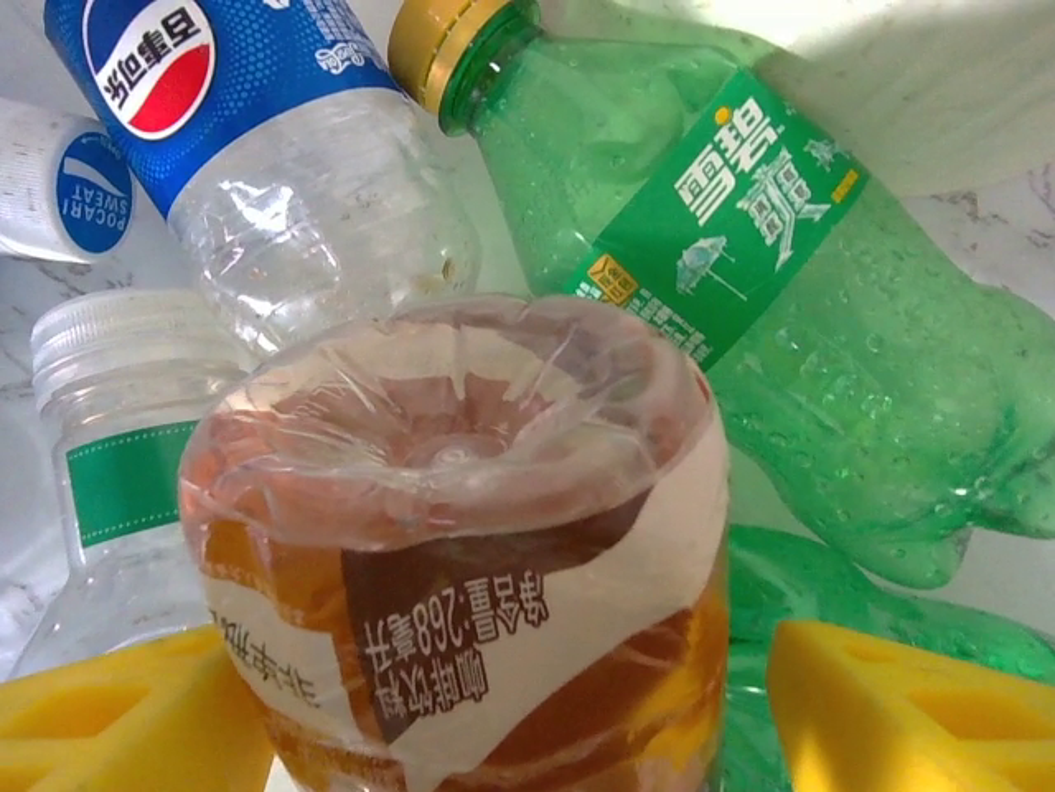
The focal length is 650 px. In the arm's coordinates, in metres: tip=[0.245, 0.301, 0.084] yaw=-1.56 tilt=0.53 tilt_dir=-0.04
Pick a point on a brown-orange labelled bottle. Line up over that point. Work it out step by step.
Brown-orange labelled bottle: at (464, 545)
Where the gripper would land: (531, 652)
Offset right in the image ≈ -0.008 m
Offset up in the image ≈ 0.019 m
Image right, in the arm's axes = (cos(yaw), sin(yaw)) = (cos(-1.56), sin(-1.56)) = (0.011, -1.000)
Image up, in the arm's axes = (-sin(yaw), cos(yaw)) = (1.000, 0.011)
Move = offset right × image right + offset up × image up = -0.008 × (0.011, -1.000) + 0.019 × (1.000, 0.011) = (0.019, 0.008) m
New position = tip + move = (0.245, 0.301) + (0.019, 0.008) = (0.264, 0.309) m
Length of the move = √(0.019² + 0.008²) = 0.021 m
Lined up before the move (within 0.02 m)? 0.021 ≥ 0.02, so no
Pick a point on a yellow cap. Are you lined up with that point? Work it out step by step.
Yellow cap: at (434, 47)
Where the gripper would land: (531, 652)
Offset right in the image ≈ -0.020 m
Offset up in the image ≈ 0.109 m
Image right, in the arm's axes = (cos(yaw), sin(yaw)) = (cos(-1.56), sin(-1.56)) = (0.011, -1.000)
Image up, in the arm's axes = (-sin(yaw), cos(yaw)) = (1.000, 0.011)
Move = offset right × image right + offset up × image up = -0.020 × (0.011, -1.000) + 0.109 × (1.000, 0.011) = (0.109, 0.021) m
New position = tip + move = (0.245, 0.301) + (0.109, 0.021) = (0.354, 0.322) m
Length of the move = √(0.109² + 0.021²) = 0.111 m
Lined up (within 0.02 m)? 0.111 ≥ 0.02, so no
